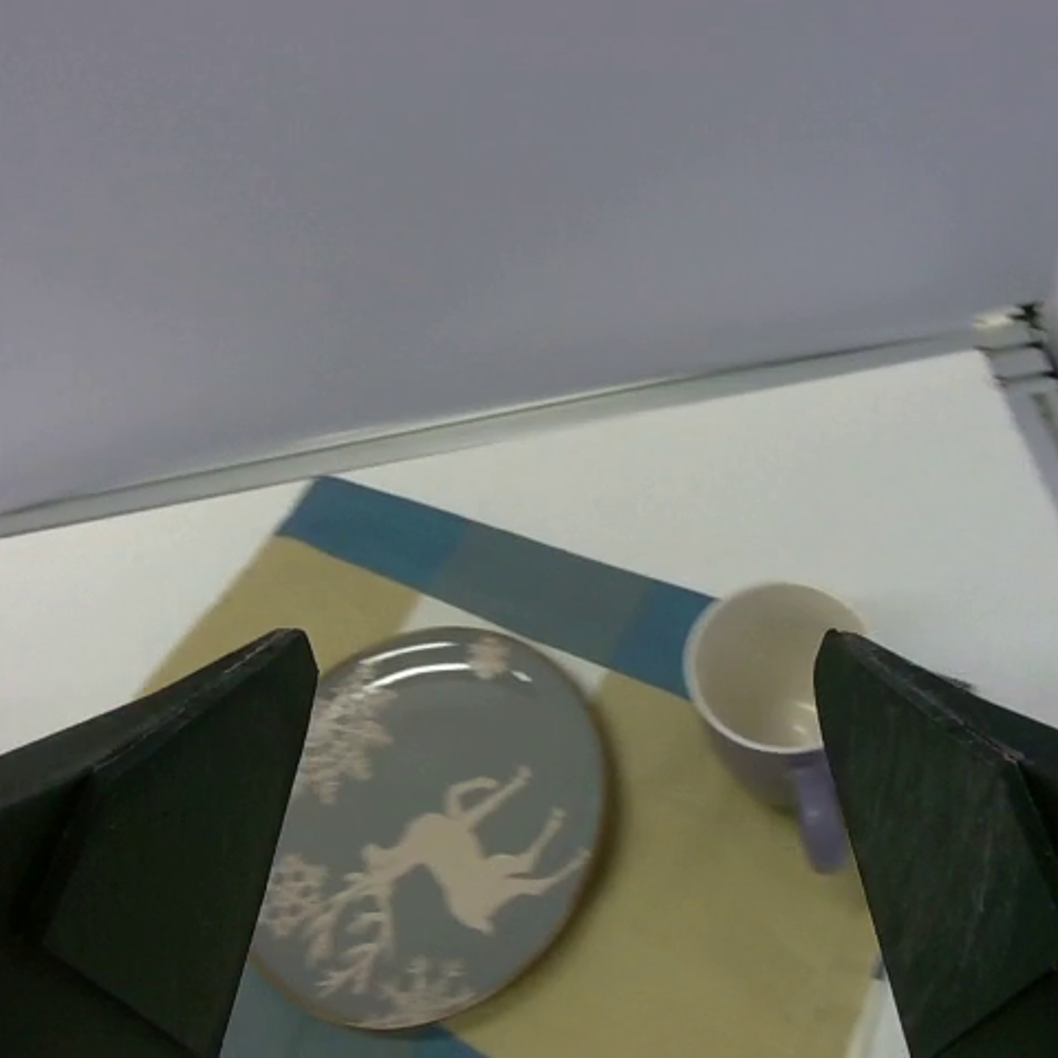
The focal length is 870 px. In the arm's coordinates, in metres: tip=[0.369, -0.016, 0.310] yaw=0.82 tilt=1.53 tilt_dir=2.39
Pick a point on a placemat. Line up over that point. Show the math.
Placemat: pixel (706, 946)
Going straight down, the gripper lands at: (733, 997)
Offset right in the image ~ -0.009 m
Offset up in the image ~ 0.022 m
Image right, in the arm's axes = (cos(yaw), sin(yaw)) = (cos(0.82), sin(0.82)) = (0.682, 0.731)
Image up, in the arm's axes = (-sin(yaw), cos(yaw)) = (-0.731, 0.682)
Move = offset right * image right + offset up * image up = -0.009 * (0.682, 0.731) + 0.022 * (-0.731, 0.682) = (-0.022, 0.008) m
Goal = tip + move = (0.369, -0.016) + (-0.022, 0.008) = (0.347, -0.008) m
Length of the move = sqrt((-0.022)**2 + 0.008**2) = 0.023 m
Lined up before the move (within 0.02 m)? 0.023 >= 0.02, so no
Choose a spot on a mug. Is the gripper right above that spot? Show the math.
Mug: pixel (750, 651)
Going straight down, the gripper lands at: (733, 997)
Offset right in the image ~ 0.031 m
Offset up in the image ~ 0.130 m
Image right, in the arm's axes = (cos(yaw), sin(yaw)) = (cos(0.82), sin(0.82)) = (0.682, 0.731)
Image up, in the arm's axes = (-sin(yaw), cos(yaw)) = (-0.731, 0.682)
Move = offset right * image right + offset up * image up = 0.031 * (0.682, 0.731) + 0.130 * (-0.731, 0.682) = (-0.074, 0.111) m
Goal = tip + move = (0.369, -0.016) + (-0.074, 0.111) = (0.295, 0.095) m
Length of the move = sqrt((-0.074)**2 + 0.111**2) = 0.133 m
Lined up (within 0.02 m)? 0.133 >= 0.02, so no
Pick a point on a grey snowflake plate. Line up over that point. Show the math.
Grey snowflake plate: pixel (441, 827)
Going straight down, the gripper lands at: (733, 997)
Offset right in the image ~ -0.142 m
Offset up in the image ~ 0.086 m
Image right, in the arm's axes = (cos(yaw), sin(yaw)) = (cos(0.82), sin(0.82)) = (0.682, 0.731)
Image up, in the arm's axes = (-sin(yaw), cos(yaw)) = (-0.731, 0.682)
Move = offset right * image right + offset up * image up = -0.142 * (0.682, 0.731) + 0.086 * (-0.731, 0.682) = (-0.160, -0.045) m
Goal = tip + move = (0.369, -0.016) + (-0.160, -0.045) = (0.209, -0.061) m
Length of the move = sqrt((-0.160)**2 + (-0.045)**2) = 0.166 m
Lined up before the move (within 0.02 m)? 0.166 >= 0.02, so no
